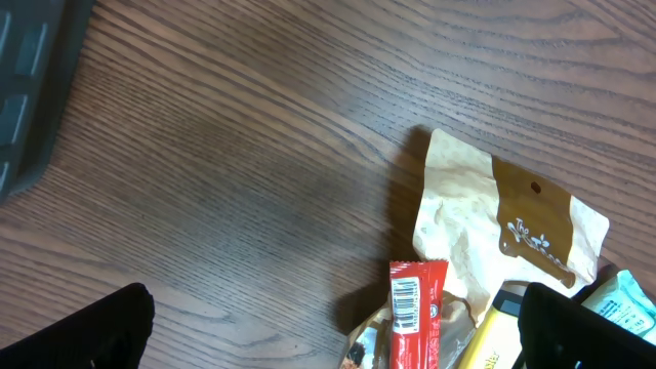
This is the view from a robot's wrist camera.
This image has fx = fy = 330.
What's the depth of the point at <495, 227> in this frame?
~18.0 cm
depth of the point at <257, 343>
~24.7 cm
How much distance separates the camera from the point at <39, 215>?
~22.1 cm
